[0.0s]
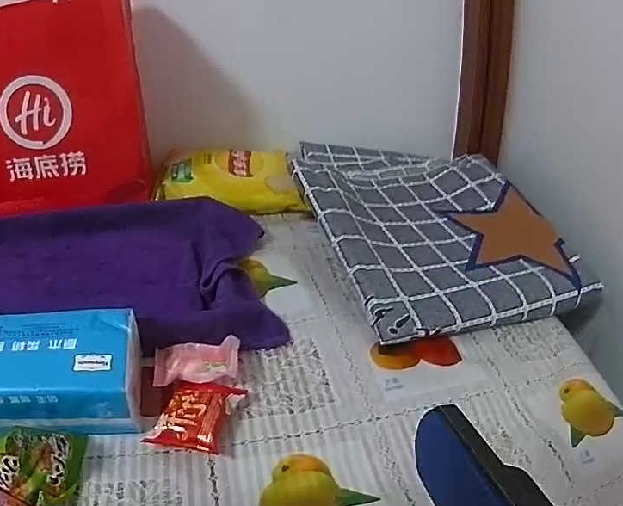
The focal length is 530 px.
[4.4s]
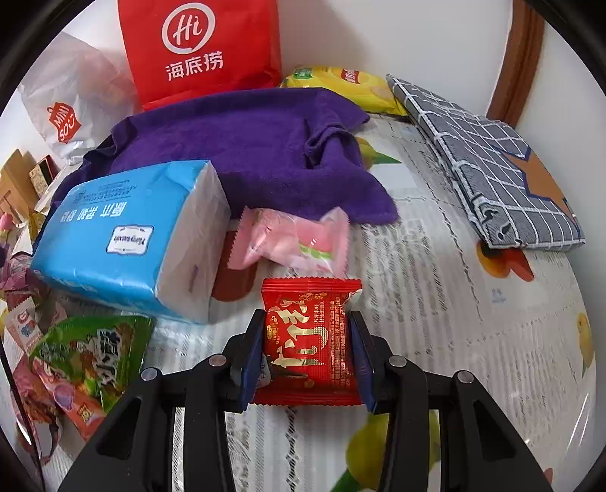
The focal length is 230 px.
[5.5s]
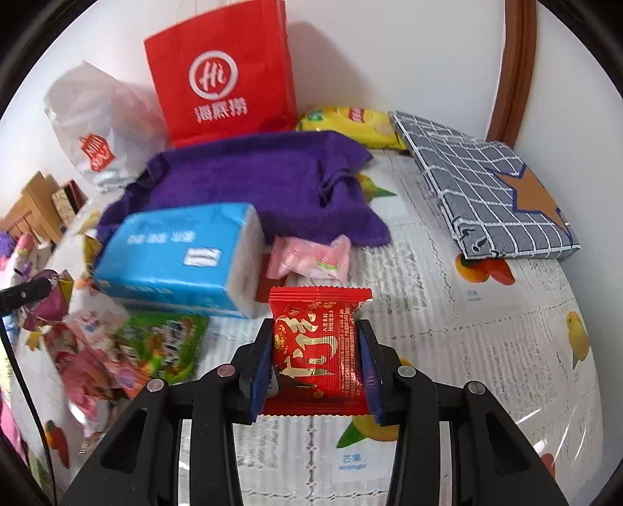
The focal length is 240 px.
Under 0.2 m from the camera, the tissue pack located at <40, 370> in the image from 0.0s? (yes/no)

no

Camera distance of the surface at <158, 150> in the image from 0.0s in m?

~0.679 m

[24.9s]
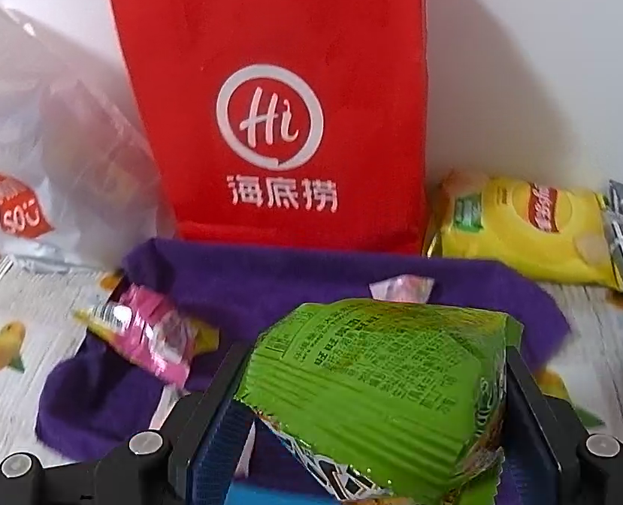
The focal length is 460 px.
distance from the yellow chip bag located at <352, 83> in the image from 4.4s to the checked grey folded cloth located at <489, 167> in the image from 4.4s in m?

~0.221 m

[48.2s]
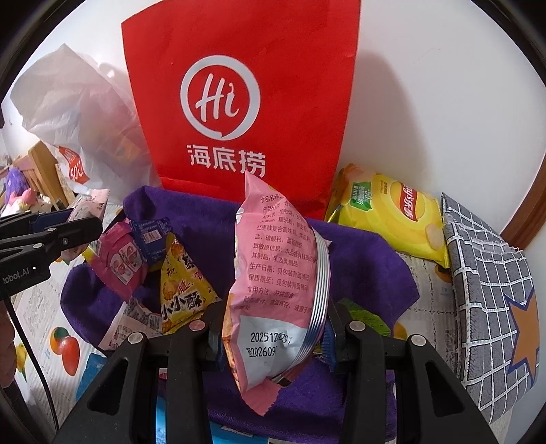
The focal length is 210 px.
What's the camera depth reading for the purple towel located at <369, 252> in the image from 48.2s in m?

~0.208 m

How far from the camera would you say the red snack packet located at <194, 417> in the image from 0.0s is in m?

~0.351 m

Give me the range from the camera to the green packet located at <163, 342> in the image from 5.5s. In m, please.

~0.141 m

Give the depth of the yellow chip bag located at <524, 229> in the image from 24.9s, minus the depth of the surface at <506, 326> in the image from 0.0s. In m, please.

-0.109 m

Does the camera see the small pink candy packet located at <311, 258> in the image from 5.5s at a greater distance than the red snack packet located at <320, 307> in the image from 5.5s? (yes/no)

yes

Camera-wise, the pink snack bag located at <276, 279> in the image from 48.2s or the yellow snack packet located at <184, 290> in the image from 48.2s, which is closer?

the pink snack bag

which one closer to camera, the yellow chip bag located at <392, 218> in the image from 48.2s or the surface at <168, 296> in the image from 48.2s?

the surface at <168, 296> in the image from 48.2s

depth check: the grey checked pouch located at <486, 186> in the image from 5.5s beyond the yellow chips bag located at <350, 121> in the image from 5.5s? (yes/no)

no

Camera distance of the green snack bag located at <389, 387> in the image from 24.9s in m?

~0.082 m

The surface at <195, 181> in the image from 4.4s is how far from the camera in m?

~0.107 m

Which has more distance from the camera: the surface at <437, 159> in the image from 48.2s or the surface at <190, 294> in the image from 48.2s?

the surface at <437, 159> in the image from 48.2s

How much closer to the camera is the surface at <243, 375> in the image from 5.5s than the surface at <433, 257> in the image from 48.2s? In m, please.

0.146 m

